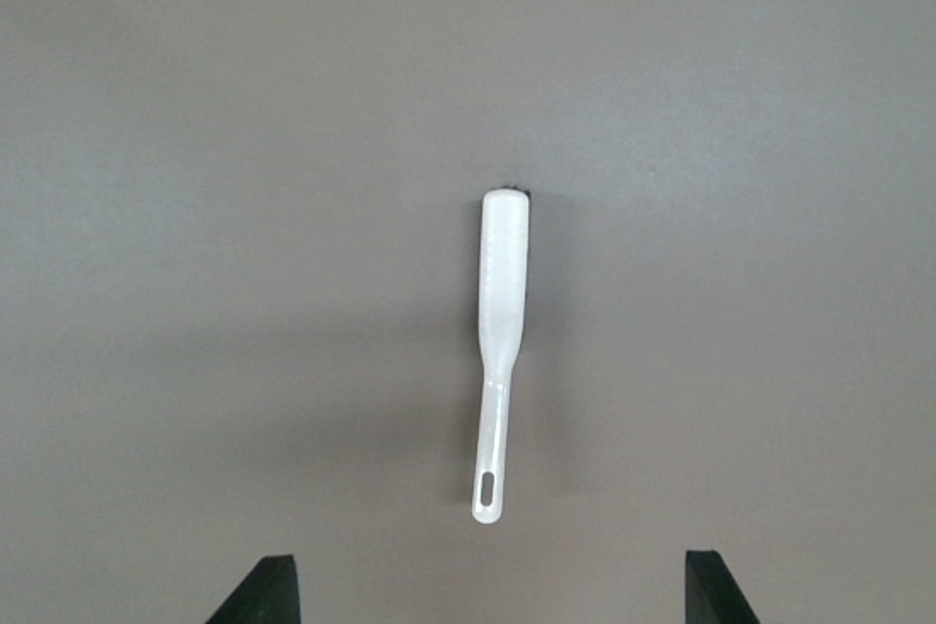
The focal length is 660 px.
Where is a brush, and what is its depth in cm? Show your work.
Pixel: (498, 322)
Edge pixels: (493, 523), (506, 190)
Size in the image = √((506 - 493)² + (523 - 190)²) = 333 px
True size ≈ 27.2 cm
Depth = focal length · true size / size in the image = 660 · 27.2 / 333 = 53.9 cm
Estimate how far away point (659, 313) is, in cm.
59.6
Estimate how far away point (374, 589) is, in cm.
64.0
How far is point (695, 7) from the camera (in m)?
0.549
